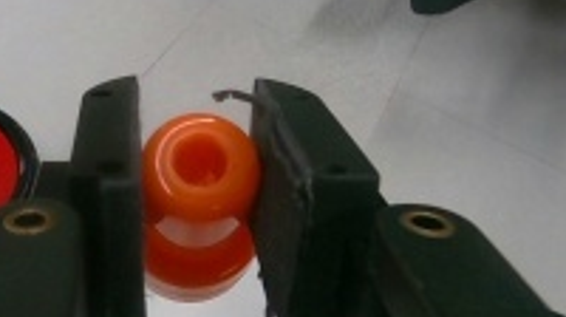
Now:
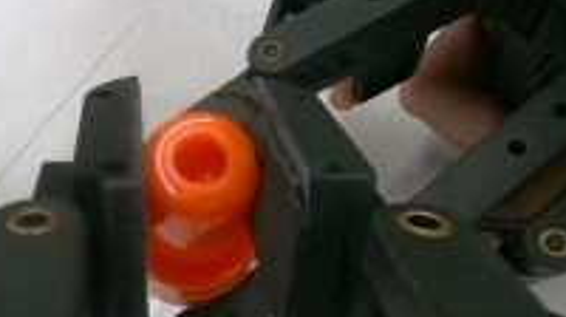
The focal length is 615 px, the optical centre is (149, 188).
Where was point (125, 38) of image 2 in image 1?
[172, 48]
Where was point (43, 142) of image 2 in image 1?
hidden
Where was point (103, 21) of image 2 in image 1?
[152, 32]
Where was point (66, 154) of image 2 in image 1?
hidden
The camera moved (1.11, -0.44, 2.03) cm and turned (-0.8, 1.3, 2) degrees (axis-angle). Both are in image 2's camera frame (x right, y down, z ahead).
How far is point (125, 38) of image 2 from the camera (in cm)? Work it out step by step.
Match in image 1: (172, 48)
Lens distortion: small
With the camera's turn undone = (172, 48) rotated by (0.8, -1.3, -2) degrees = (153, 39)
Parallax in x = 153 - 125 = 28 px
Pixels from centre = 153 - 149 = 4 px
Depth = (focal length * move right - pixels from centre * move ahead) / parallax = (615 * 1.11 - 4 * 2.03) / 28 = (682.65 - 8.12) / 28 = 674.53 / 28 = 24.1 cm
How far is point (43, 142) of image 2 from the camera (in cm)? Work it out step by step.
Match in image 1: hidden, so can't triangulate
Depth by eye ~ 20.5 cm
